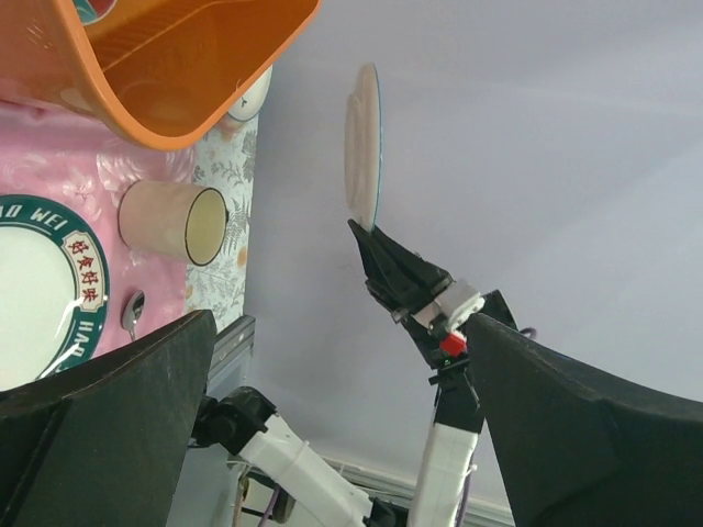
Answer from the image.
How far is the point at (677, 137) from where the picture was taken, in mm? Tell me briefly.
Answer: The point at (677, 137) appears at a camera distance of 653 millimetres.
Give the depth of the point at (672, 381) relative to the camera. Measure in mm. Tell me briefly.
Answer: The point at (672, 381) is at a depth of 737 millimetres.
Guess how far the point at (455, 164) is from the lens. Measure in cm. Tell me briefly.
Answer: In this image, the depth of the point at (455, 164) is roughly 73.8 centimetres.
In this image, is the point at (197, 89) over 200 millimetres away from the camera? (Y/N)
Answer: Y
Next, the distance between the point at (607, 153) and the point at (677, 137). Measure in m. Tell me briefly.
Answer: The real-world distance between the point at (607, 153) and the point at (677, 137) is approximately 0.096 metres.
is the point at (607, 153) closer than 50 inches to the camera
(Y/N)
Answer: Y
